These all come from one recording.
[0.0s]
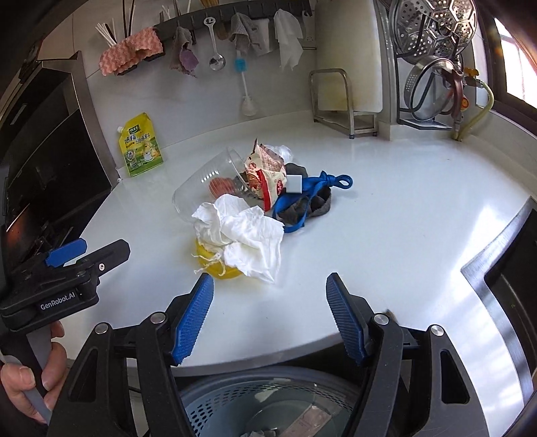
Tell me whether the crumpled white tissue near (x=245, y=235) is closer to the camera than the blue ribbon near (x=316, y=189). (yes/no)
Yes.

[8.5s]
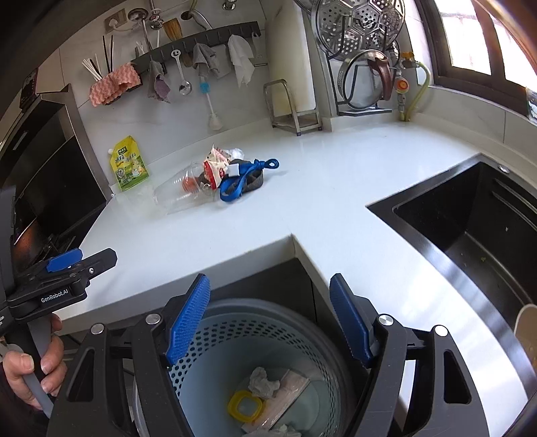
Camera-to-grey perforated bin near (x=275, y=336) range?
10.7 inches.

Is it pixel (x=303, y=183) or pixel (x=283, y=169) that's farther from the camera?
Pixel (x=283, y=169).

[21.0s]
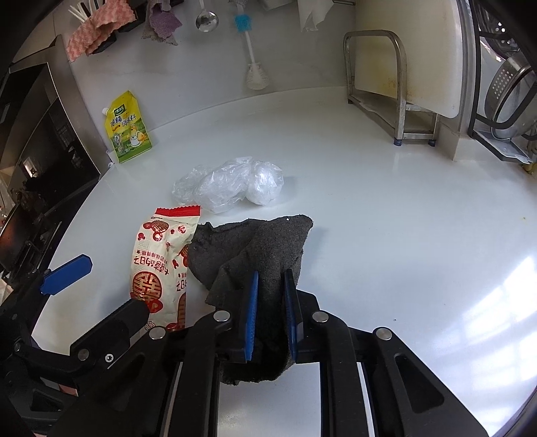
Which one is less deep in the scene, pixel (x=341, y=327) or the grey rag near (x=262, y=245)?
Pixel (x=341, y=327).

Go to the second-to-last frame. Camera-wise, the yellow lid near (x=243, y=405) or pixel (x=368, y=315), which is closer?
Pixel (x=368, y=315).

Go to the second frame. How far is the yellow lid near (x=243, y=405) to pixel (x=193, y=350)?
7.8 inches.

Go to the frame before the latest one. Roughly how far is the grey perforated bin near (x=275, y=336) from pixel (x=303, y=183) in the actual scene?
9.1 inches.

